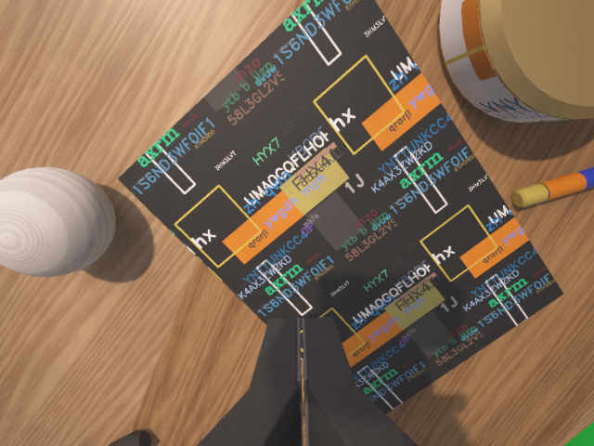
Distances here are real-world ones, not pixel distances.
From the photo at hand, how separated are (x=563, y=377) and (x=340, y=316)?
0.488 ft

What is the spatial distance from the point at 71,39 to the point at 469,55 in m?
0.154

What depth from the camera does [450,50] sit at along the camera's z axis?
12.2 cm

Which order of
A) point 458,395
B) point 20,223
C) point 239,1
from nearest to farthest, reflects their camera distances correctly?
point 20,223, point 239,1, point 458,395

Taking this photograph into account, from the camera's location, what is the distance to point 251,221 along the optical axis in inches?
5.24

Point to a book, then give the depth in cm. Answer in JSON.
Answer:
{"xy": [346, 202], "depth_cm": 13.3}

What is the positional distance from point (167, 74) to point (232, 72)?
0.108 feet

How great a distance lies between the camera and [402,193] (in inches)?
5.24

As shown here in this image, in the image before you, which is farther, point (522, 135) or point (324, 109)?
point (522, 135)

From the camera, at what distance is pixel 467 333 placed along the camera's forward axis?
0.154 metres

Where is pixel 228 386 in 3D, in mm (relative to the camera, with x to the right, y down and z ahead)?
(-38, 91, 172)

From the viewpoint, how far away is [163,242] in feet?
0.490

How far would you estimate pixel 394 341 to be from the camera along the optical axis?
0.153 meters

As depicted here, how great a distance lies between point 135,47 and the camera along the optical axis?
0.126 meters

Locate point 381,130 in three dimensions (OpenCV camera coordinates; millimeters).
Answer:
(34, -37, 125)

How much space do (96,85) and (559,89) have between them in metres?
0.175

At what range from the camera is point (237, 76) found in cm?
11.7

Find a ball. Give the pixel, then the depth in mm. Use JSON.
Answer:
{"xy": [53, 222], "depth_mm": 106}

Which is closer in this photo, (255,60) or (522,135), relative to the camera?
(255,60)
